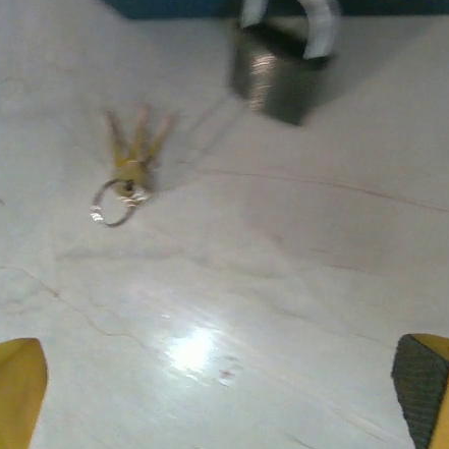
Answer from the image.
### If the tiny dark padlock at <278, 66> were pushed straight toward the small silvery key at <133, 160>, which way would it move from the camera's view, left or right?
left

### Starting at the tiny dark padlock at <278, 66> in the picture, which direction, left or right, leads horizontally to the small silvery key at <133, 160>?
left

